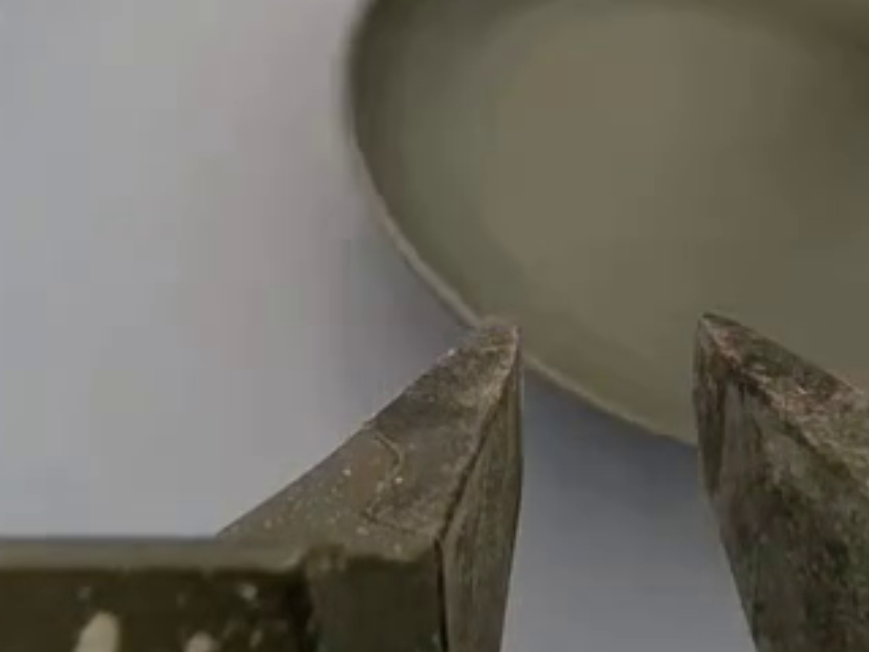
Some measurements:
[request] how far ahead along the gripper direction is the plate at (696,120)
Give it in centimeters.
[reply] 15.4 cm more.
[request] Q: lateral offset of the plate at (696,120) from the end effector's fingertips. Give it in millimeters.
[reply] Maybe 37 mm to the right.
